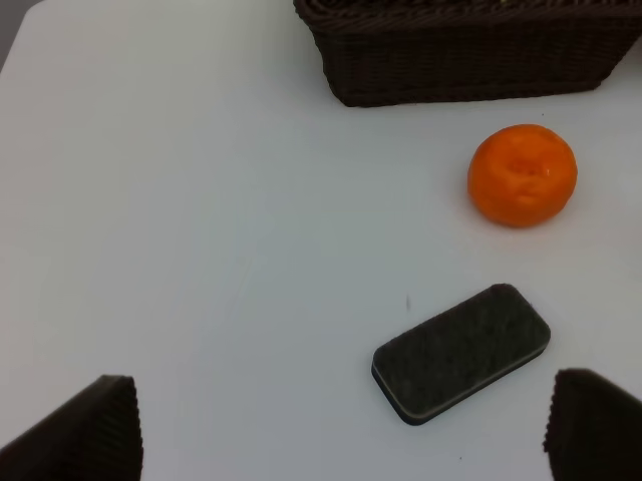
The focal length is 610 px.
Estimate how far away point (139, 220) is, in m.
0.46
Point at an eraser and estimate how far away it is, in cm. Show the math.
Location: (461, 351)
Opposite edges: (385, 394), (533, 307)
Apparent size = sqrt((533 - 385)**2 + (394 - 307)**2) = 172 px
Physical size ~ 11.4 cm
Depth = focal length * physical size / apparent size = 610 * 11.4 / 172 = 40.4 cm
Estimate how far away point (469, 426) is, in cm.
36.9
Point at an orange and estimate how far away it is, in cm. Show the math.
Location: (522, 175)
Opposite edges: (522, 124), (522, 227)
Apparent size = 227 - 124 = 103 px
Physical size ~ 7.5 cm
Depth = focal length * physical size / apparent size = 610 * 7.5 / 103 = 44.4 cm
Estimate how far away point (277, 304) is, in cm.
41.6
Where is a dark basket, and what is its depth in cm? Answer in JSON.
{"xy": [461, 60], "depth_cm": 48.0}
